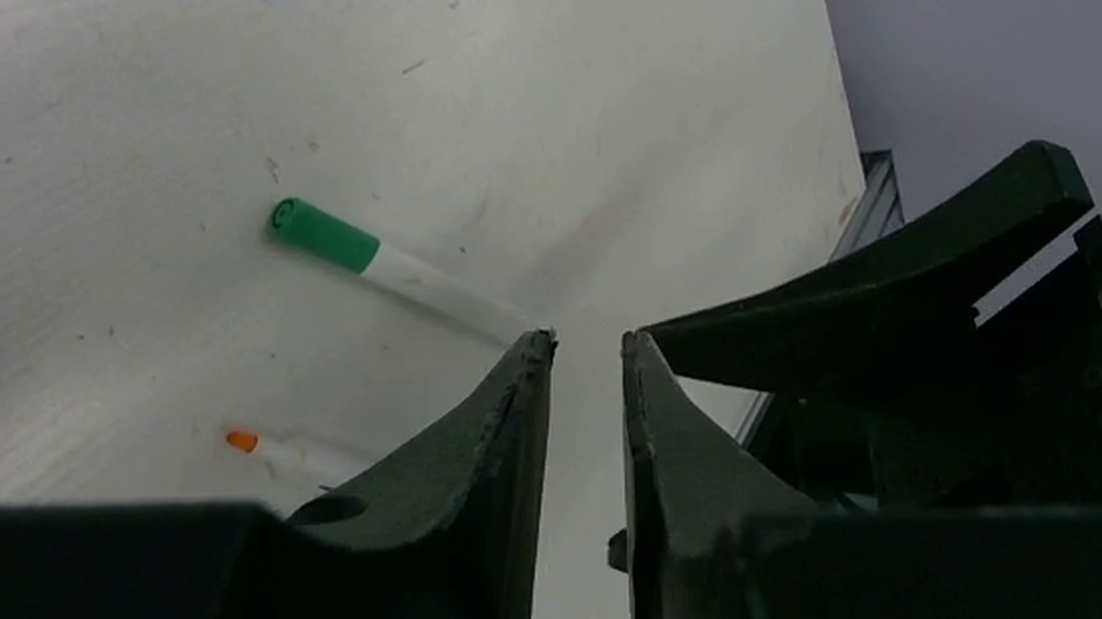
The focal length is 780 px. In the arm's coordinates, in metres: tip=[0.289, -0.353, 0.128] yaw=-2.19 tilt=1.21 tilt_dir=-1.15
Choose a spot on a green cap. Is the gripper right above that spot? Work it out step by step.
Green cap: pixel (296, 224)
Going straight down, the gripper lands at: (261, 321)
Offset right in the picture ≈ 0.007 m
Offset up in the picture ≈ 0.027 m
Picture right, in the arm's axes = (cos(yaw), sin(yaw)) = (cos(-2.19), sin(-2.19)) = (-0.580, -0.814)
Picture up, in the arm's axes = (-sin(yaw), cos(yaw)) = (0.814, -0.580)
Move = offset right · picture right + offset up · picture up = 0.007 · (-0.580, -0.814) + 0.027 · (0.814, -0.580) = (0.018, -0.021) m
Goal = tip + move = (0.289, -0.353) + (0.018, -0.021) = (0.307, -0.374) m
Length of the move = √(0.018² + (-0.021)²) = 0.028 m
Lined up (within 0.02 m)? 0.028 ≥ 0.02, so no
